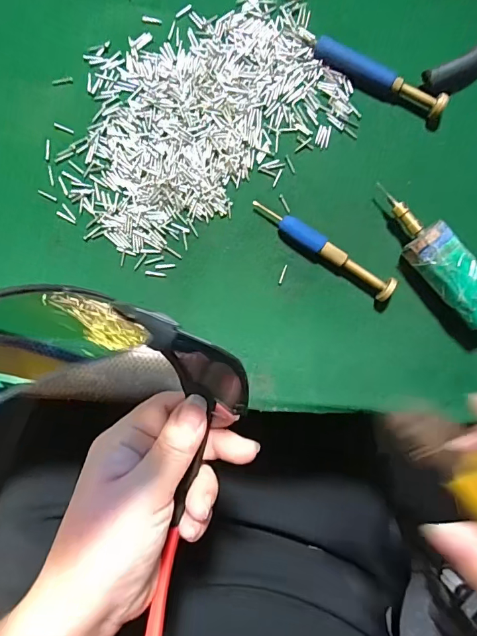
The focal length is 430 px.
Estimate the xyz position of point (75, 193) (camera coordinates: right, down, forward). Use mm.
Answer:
(-97, -74, 256)

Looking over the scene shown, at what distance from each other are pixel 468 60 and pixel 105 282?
0.26 m

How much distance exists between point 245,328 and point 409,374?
0.360 ft

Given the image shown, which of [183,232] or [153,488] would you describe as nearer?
[153,488]

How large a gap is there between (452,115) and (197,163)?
0.17m

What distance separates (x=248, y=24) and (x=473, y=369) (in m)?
0.26

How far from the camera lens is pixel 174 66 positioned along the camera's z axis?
0.857 feet

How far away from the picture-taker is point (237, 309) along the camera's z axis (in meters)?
0.26

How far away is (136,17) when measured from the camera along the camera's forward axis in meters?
0.26

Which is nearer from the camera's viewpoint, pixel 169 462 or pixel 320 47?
pixel 169 462

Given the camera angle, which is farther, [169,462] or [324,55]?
[324,55]

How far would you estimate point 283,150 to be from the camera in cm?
26.7

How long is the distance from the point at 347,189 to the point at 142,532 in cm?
22.2

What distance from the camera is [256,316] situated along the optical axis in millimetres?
264

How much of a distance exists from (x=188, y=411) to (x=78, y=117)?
0.19m

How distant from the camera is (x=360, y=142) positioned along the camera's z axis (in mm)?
272

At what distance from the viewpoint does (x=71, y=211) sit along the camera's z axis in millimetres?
256

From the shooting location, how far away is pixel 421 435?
0.18m

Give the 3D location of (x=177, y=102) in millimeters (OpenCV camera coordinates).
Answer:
(-37, -130, 260)

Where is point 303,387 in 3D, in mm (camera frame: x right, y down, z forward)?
(40, 43, 266)

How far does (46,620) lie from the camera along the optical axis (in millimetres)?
181
